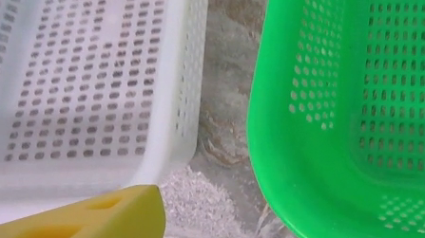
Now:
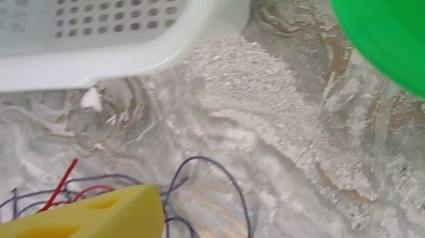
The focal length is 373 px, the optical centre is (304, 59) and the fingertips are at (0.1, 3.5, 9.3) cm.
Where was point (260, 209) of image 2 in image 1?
out of view
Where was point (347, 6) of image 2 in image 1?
[266, 172]
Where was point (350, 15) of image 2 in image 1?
[268, 181]
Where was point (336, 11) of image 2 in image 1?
[257, 176]
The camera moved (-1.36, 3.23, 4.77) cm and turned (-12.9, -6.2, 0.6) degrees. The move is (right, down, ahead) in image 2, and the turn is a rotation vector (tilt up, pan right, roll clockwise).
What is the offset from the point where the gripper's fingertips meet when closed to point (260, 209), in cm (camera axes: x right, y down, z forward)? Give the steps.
In image 1: out of view, so can't triangulate
Depth: about 23.3 cm
Right of the camera = (x - centre x) * depth / focal length = (260 - 304) * 23.3 / 373 = -2.7 cm
Down from the camera = (y - centre y) * depth / focal length = (209 - 59) * 23.3 / 373 = 9.4 cm
Offset = (right, down, depth) - fingertips = (-2.7, 9.4, 23.3) - (0.1, 3.5, 9.3) = (-2.8, 5.9, 14.0) cm
Is that point where the fingertips would close? no
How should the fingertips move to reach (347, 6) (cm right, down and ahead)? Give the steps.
In image 1: (266, 172)
Lens distortion: small
Without the rotation = (266, 172) rotated by (12.9, 6.2, -0.6) degrees = (308, 85)
Disparity in y = 85 - 6 = 79 px
Pixels from centre = 85 - 59 = 26 px
Depth = (focal length * move down - pixels from centre * move ahead) / disparity = (373 * 3.23 - 26 * 4.77) / 79 = (1204.79 - 124.02) / 79 = 1080.77 / 79 = 13.7 cm
Right of the camera = (x - centre x) * depth / focal length = (347 - 304) * 13.7 / 373 = 1.6 cm
Down from the camera = (y - centre y) * depth / focal length = (6 - 59) * 13.7 / 373 = -1.9 cm
Offset = (right, down, depth) - fingertips = (1.6, -1.9, 13.7) - (0.1, 3.5, 9.3) = (1.5, -5.4, 4.4) cm
Is that point where the fingertips would close? no
